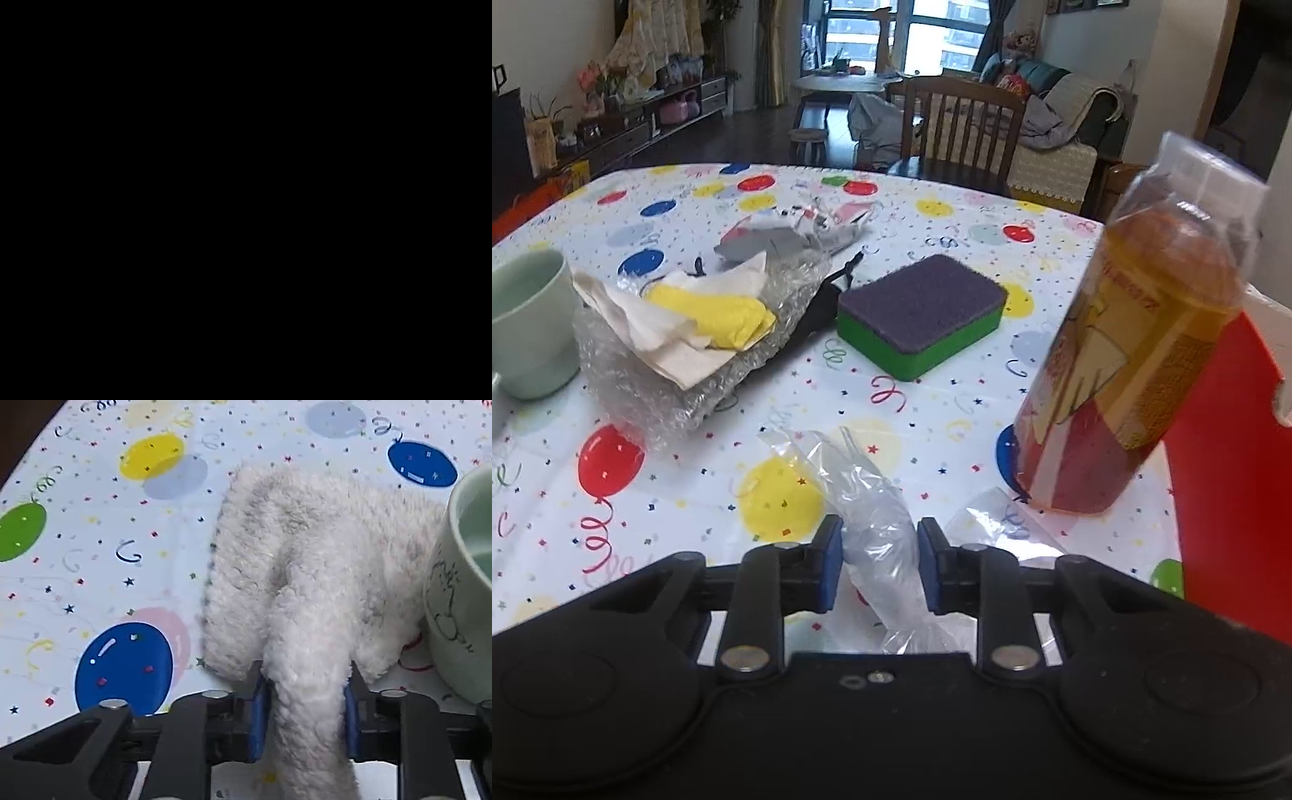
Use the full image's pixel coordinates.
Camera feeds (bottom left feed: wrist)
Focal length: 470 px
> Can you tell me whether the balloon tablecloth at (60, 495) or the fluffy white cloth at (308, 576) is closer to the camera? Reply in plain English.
Comparing the balloon tablecloth at (60, 495) and the fluffy white cloth at (308, 576), the smaller distance from the camera belongs to the fluffy white cloth.
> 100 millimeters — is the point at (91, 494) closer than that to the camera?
No.
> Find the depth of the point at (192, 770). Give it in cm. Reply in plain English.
The point at (192, 770) sits 7.1 centimeters from the camera.
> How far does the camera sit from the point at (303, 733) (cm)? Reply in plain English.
The point at (303, 733) appears at a camera distance of 11.3 centimeters.
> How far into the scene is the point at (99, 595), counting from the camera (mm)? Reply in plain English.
From the viewpoint of this photo, the point at (99, 595) is 220 millimeters away.
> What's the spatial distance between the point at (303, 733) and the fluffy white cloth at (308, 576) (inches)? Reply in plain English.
Measured point to point, the point at (303, 733) and the fluffy white cloth at (308, 576) are 1.7 inches apart.
